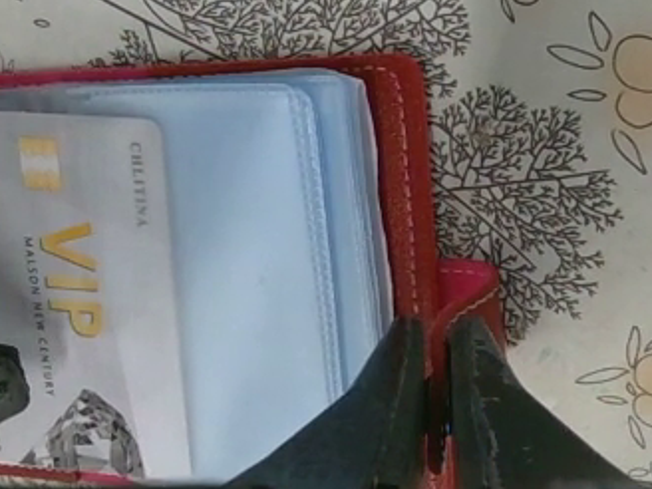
**Question:** distance camera pixel (118, 370)
[mm]
**Answer:** About 196 mm from the camera.

**Question:** What depth would a depth sensor at the camera report for pixel (474, 152)? [mm]
**Answer:** Around 162 mm.

**Question:** From the camera, how far is pixel (177, 336)? [mm]
**Answer:** I'd say 186 mm.

**Question:** I'm trying to figure out if pixel (118, 462) or pixel (460, 138) is closer to the camera. Which?
**Answer:** Pixel (460, 138) is nearer.

